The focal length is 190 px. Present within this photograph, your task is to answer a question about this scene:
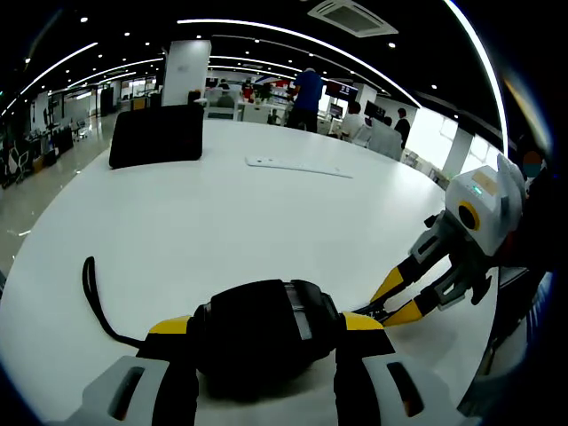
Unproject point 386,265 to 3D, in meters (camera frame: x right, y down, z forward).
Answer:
(0.161, 0.055, 0.236)

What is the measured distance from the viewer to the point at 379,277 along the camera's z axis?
0.216 m

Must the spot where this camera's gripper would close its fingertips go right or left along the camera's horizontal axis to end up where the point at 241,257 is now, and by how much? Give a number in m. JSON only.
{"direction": "left", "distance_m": 0.039}

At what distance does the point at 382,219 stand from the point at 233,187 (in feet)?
0.967

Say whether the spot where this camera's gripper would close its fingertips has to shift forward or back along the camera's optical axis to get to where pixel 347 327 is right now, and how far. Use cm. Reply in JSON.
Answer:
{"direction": "back", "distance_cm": 2.9}

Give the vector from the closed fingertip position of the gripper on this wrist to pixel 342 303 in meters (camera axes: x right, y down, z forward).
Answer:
(0.067, 0.021, 0.062)

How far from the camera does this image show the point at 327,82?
323.2 centimetres

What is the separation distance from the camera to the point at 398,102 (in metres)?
4.195

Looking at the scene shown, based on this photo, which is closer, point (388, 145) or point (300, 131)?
point (300, 131)

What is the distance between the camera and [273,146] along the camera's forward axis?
553mm

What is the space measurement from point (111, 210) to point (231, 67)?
6763mm

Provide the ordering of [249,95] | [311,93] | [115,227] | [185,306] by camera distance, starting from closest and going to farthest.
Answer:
1. [185,306]
2. [115,227]
3. [311,93]
4. [249,95]

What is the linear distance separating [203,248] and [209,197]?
10.6 cm

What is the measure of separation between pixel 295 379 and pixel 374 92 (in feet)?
23.600

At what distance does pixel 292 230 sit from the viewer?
0.254 metres

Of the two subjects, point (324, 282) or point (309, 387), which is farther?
point (324, 282)

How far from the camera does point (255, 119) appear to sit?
296.9cm

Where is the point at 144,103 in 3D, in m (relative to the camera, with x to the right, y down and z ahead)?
(-3.859, -3.682, 3.697)

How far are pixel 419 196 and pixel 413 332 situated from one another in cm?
63.4

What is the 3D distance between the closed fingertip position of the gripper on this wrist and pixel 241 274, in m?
0.080

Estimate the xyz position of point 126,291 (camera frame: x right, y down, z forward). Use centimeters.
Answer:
(-14.3, 6.1, 13.4)

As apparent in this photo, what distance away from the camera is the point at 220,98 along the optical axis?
2.309m

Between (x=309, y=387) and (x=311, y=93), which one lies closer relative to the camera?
(x=309, y=387)

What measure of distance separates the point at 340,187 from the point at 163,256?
1.235 feet

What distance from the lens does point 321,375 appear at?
118mm

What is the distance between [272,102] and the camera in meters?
3.169

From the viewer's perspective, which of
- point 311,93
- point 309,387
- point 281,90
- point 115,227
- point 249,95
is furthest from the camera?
point 281,90
